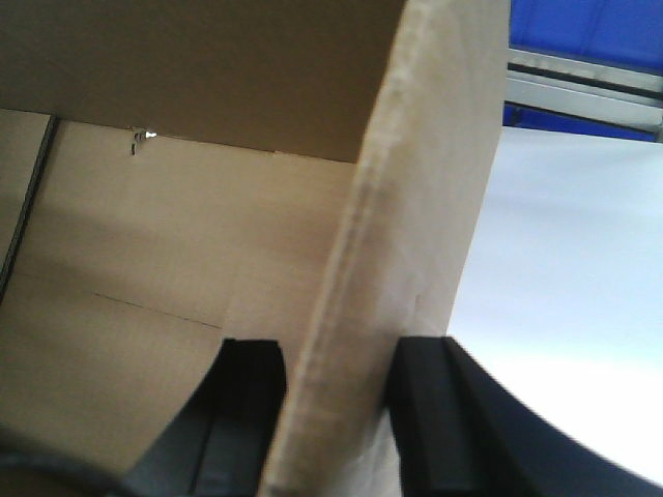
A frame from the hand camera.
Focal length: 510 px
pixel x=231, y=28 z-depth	213 millimeters
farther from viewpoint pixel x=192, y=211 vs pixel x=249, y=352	pixel x=192, y=211
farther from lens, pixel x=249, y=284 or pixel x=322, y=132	pixel x=249, y=284
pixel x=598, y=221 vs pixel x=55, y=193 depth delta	127 millimeters
